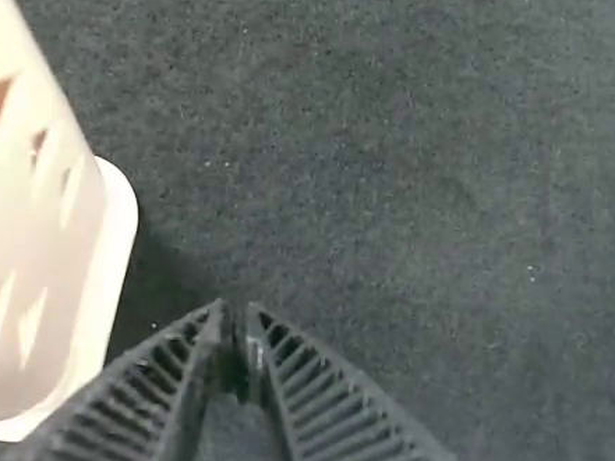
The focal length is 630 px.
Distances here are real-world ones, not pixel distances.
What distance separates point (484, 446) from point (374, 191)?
0.07 meters

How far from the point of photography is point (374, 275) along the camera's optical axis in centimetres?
16.7

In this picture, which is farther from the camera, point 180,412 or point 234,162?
point 234,162

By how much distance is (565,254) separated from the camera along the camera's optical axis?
174 millimetres

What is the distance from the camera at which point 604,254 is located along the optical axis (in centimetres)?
17.5

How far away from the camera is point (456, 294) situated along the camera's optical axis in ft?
0.55

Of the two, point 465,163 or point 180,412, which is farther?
point 465,163

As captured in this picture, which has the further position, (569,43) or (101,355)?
(569,43)

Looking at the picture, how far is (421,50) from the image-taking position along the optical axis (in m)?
0.19

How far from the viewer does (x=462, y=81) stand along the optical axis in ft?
0.61

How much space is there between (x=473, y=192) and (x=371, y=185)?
29 mm

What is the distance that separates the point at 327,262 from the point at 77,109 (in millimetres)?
80

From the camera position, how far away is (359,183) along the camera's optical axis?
17.4 cm

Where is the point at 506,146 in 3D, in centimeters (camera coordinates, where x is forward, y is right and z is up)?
(18.2, 5.7, 2.4)

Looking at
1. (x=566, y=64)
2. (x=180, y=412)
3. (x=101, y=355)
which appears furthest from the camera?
(x=566, y=64)

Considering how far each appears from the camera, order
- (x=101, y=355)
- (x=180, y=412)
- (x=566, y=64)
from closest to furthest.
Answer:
(x=180, y=412) < (x=101, y=355) < (x=566, y=64)

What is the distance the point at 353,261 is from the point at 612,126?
0.09m

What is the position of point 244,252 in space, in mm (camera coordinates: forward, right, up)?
(165, -17, -6)

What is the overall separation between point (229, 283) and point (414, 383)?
5.4cm

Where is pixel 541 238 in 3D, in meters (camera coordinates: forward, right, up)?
(0.175, 0.064, -0.002)

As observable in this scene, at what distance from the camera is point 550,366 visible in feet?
0.54

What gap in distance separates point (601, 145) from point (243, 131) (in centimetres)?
10.4

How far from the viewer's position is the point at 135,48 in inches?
7.02
